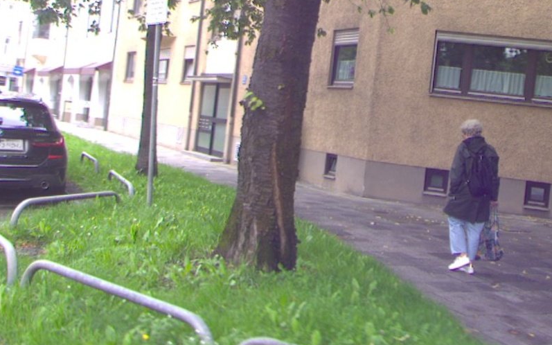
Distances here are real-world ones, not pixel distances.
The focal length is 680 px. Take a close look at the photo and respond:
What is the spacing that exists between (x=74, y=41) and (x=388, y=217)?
115 ft

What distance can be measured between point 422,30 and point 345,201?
3.82 metres

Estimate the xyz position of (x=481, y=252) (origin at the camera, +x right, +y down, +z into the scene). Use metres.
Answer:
(2.28, 0.85, 7.42)

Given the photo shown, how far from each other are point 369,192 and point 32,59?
154 ft

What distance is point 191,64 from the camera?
24.5m

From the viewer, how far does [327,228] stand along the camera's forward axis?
874 centimetres

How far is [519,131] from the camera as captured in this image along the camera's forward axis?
1311 centimetres

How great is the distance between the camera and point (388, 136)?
13933mm

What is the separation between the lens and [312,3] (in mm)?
5274

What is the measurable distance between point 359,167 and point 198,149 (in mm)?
9586

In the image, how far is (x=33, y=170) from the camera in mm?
9079

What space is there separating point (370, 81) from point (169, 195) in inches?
228

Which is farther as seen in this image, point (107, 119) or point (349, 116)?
point (107, 119)

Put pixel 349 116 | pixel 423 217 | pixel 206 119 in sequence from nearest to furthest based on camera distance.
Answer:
pixel 423 217 < pixel 349 116 < pixel 206 119

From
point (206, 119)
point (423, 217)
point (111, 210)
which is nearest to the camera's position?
point (111, 210)

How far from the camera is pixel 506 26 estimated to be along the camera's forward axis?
13.1 meters

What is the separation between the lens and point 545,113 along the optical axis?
42.4 ft

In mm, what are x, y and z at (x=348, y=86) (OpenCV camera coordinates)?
(1630, -1854, 15026)

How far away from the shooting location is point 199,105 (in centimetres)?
2285

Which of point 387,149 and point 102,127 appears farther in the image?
point 102,127

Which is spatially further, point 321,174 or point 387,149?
point 321,174

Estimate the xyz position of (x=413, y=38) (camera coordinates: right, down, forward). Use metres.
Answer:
(2.83, -2.65, 13.71)

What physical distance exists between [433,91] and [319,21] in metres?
8.75
